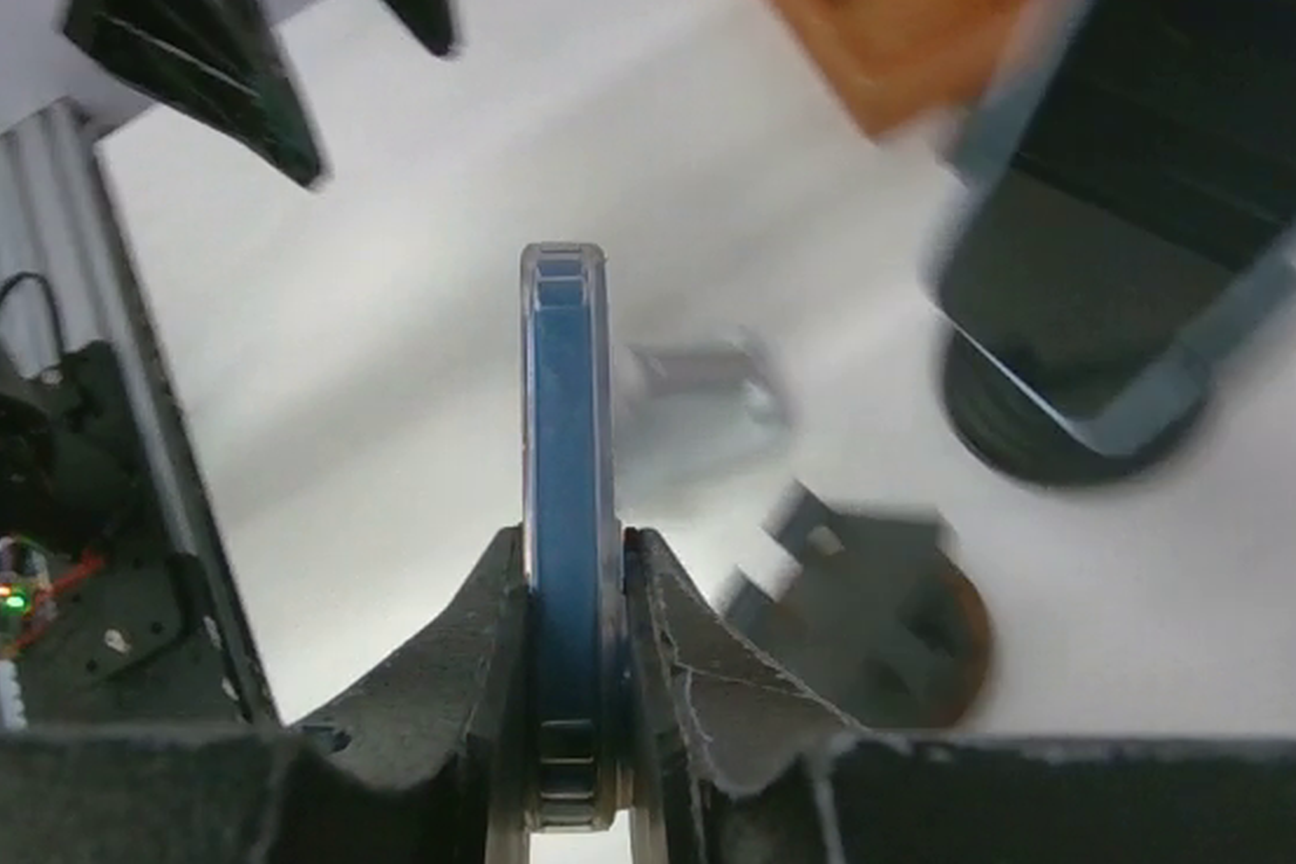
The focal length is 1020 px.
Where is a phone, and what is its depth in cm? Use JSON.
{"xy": [1250, 59], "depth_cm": 19.2}
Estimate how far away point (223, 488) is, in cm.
54.0
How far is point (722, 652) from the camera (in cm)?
9.6
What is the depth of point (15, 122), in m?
0.69
